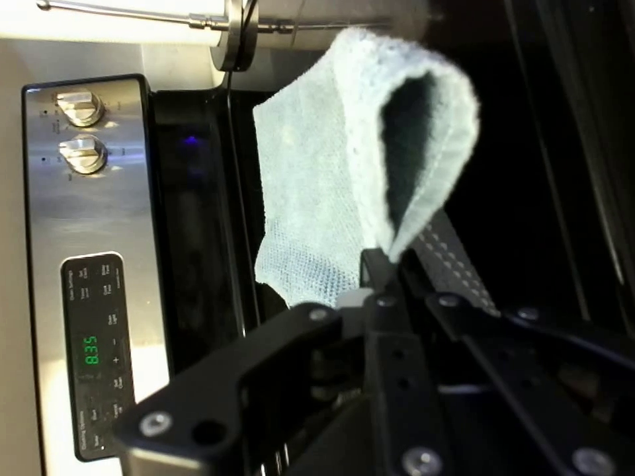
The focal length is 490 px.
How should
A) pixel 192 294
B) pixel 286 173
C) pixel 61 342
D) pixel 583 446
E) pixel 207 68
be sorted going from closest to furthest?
pixel 583 446 < pixel 286 173 < pixel 61 342 < pixel 192 294 < pixel 207 68

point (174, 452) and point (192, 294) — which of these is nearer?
point (174, 452)

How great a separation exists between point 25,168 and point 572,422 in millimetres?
695

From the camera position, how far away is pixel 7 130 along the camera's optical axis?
689mm

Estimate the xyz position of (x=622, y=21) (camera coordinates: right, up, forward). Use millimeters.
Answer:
(128, 91, 207)

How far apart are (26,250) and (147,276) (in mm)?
155

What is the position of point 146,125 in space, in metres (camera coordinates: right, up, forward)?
(-0.232, 0.152, 0.653)

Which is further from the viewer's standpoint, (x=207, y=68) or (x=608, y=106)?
(x=207, y=68)

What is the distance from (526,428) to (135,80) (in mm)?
697

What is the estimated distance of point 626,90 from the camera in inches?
8.08

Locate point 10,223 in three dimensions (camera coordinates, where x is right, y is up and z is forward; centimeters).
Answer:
(-42.4, 2.1, 65.8)

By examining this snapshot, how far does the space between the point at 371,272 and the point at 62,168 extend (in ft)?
1.952

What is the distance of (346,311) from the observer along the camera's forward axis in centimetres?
13.3

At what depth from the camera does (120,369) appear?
0.592 m

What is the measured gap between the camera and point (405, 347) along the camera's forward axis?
0.335 feet

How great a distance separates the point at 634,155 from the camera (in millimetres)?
202

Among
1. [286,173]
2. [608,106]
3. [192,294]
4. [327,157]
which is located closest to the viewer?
[608,106]

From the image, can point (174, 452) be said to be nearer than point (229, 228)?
Yes

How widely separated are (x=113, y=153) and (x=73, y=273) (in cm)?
16.5

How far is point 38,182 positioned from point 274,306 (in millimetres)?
345

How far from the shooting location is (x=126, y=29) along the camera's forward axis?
1.967ft

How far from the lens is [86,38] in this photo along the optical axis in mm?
595

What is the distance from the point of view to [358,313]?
0.130 m
